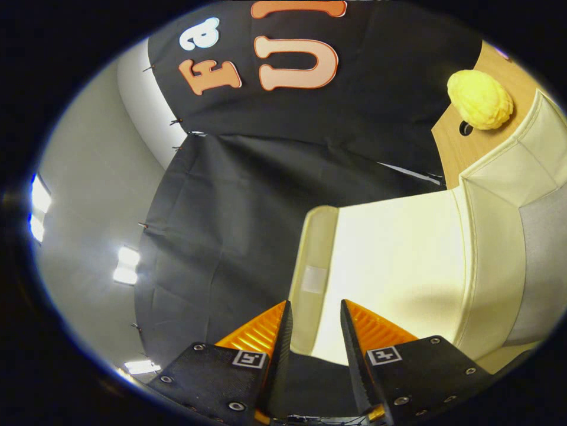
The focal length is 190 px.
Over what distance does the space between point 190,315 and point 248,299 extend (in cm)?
39.2

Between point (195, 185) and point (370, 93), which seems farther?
point (195, 185)

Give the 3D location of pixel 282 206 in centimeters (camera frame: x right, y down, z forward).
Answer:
(-0.8, -3.7, 90.7)

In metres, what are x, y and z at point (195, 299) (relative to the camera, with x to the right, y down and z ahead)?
(-0.480, 0.502, 0.846)

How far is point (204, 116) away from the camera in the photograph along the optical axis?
37.95 inches

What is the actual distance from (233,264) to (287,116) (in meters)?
0.840

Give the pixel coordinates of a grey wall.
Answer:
(89, 207)

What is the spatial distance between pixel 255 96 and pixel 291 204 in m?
0.625

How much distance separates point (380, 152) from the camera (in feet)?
2.734

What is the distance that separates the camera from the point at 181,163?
115.9 centimetres

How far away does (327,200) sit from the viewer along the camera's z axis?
885 mm

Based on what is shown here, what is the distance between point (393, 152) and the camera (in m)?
0.795

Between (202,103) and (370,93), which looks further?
(202,103)

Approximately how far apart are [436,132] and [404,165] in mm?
434

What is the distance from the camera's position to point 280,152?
0.963 m

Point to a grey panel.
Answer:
(556,254)

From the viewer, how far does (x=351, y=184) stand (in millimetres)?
843

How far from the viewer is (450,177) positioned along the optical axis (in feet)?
1.171

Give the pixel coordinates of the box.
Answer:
(497,236)

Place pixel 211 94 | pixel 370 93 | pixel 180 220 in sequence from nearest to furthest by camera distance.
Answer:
pixel 370 93, pixel 211 94, pixel 180 220
